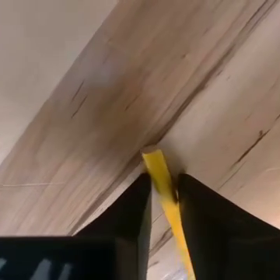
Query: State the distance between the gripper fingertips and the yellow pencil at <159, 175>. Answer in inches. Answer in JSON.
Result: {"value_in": 0.4}
